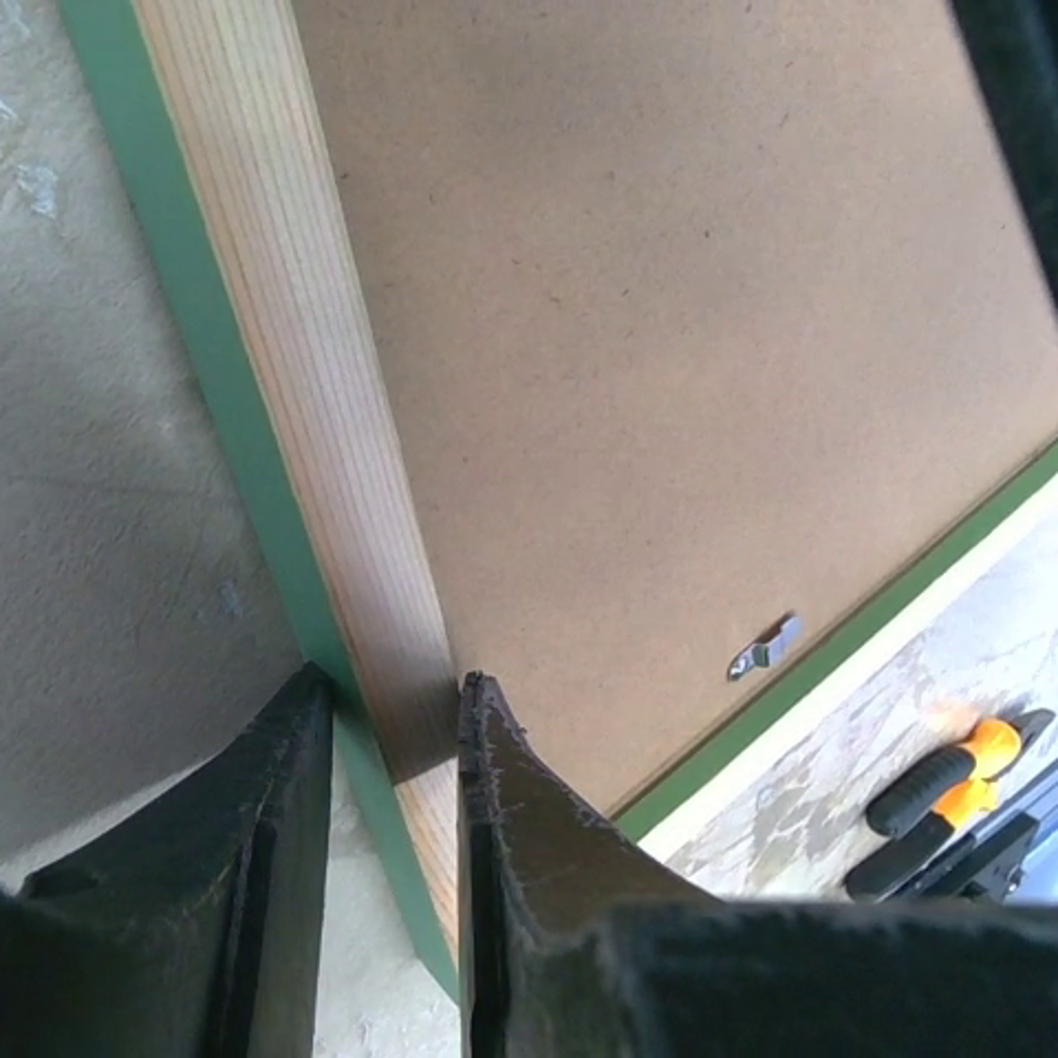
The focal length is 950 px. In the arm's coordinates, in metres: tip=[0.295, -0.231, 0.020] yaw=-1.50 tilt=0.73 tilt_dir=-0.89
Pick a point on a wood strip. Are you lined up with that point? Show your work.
Wood strip: pixel (247, 192)
Spot straight below the gripper: (393, 691)
Gap right in the image ≈ -0.020 m
Gap up in the image ≈ 0.076 m
Image right, in the arm's axes = (cos(yaw), sin(yaw)) = (cos(-1.50), sin(-1.50)) = (0.071, -0.997)
Image up, in the arm's axes = (-sin(yaw), cos(yaw)) = (0.997, 0.071)
Move = gap right × image right + gap up × image up = -0.020 × (0.071, -0.997) + 0.076 × (0.997, 0.071) = (0.074, 0.025) m
Target = tip + move = (0.295, -0.231) + (0.074, 0.025) = (0.369, -0.206) m
Distance to move = √(0.074² + 0.025²) = 0.078 m
Lined up (within 0.02 m)? 0.078 ≥ 0.02, so no
